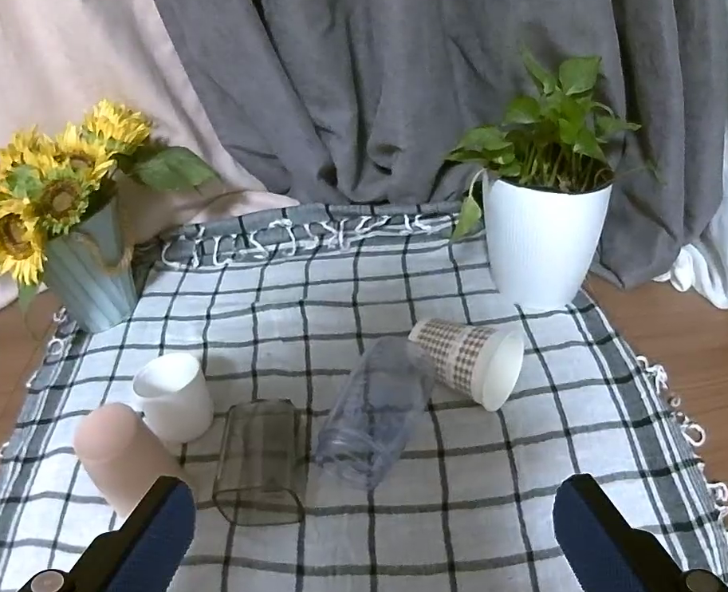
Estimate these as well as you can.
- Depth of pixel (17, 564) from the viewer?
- 32.1 cm
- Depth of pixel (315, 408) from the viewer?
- 45.1 cm
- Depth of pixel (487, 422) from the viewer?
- 41.6 cm
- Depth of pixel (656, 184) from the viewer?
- 47.0 cm
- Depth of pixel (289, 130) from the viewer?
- 57.9 cm
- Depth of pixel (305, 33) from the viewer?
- 50.2 cm
